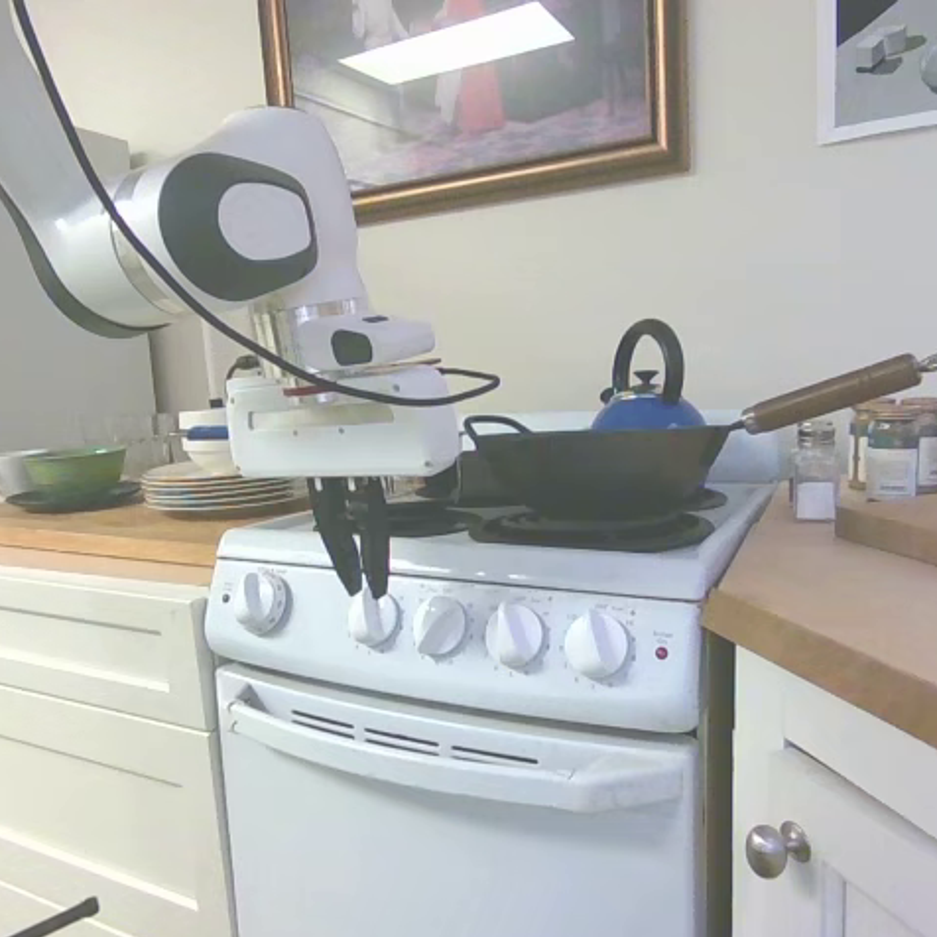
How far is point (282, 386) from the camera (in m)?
0.582
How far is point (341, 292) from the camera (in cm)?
53.7
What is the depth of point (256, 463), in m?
0.617
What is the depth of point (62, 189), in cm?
49.4
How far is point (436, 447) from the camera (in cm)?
52.7
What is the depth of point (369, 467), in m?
0.558
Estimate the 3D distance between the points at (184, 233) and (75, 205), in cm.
11.0
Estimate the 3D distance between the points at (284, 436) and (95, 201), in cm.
20.1
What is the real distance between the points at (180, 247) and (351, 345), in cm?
12.5
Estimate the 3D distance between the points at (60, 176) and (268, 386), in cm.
18.9
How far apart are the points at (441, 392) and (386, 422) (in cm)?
4.3
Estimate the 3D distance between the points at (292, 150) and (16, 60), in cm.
16.3
